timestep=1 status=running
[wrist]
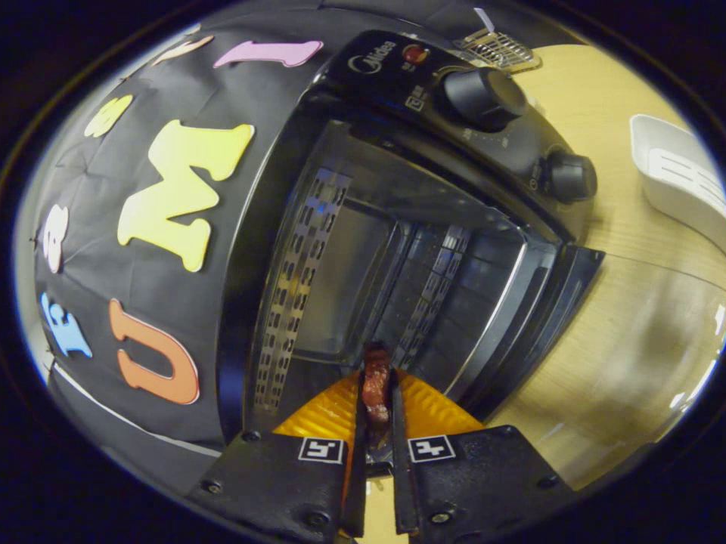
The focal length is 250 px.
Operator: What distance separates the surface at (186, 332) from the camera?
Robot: Approx. 45.7cm.
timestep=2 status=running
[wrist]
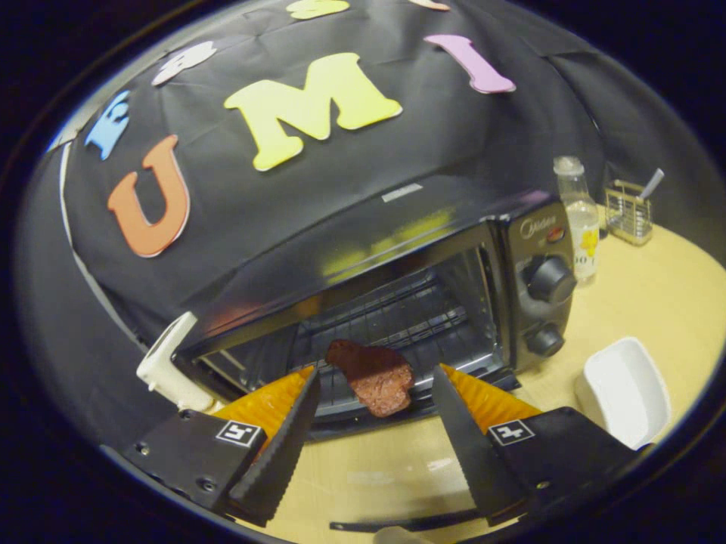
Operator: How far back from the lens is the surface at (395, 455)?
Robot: Approx. 18.2cm.
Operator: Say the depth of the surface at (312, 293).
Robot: Approx. 13.5cm.
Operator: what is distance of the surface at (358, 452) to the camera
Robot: Approx. 20.1cm.
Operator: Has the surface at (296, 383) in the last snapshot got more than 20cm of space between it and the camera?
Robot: No.
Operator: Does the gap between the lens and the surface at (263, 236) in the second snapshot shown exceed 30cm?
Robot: Yes.
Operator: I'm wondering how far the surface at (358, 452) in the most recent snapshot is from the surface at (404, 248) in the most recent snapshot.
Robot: Approx. 25.6cm.
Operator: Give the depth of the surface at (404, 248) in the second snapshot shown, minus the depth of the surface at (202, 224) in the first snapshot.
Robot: -28.4cm.
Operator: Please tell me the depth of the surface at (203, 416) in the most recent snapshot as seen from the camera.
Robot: Approx. 6.4cm.
